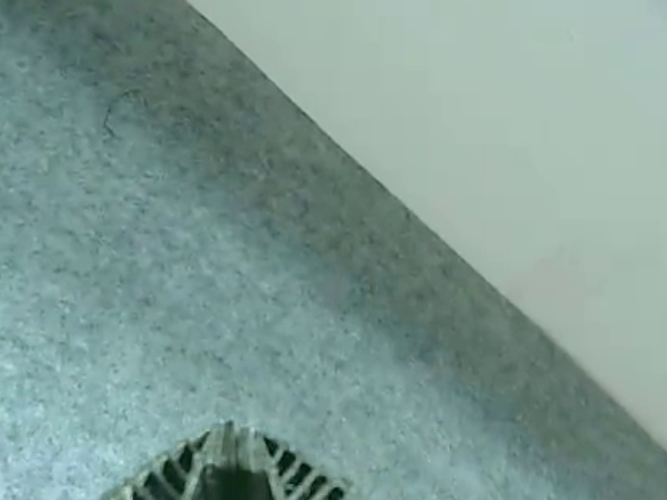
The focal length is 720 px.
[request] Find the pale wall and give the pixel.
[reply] (487, 106)
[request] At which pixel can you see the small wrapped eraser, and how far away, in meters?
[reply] I can't spot any small wrapped eraser.
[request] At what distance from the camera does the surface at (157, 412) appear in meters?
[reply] 0.333 m.
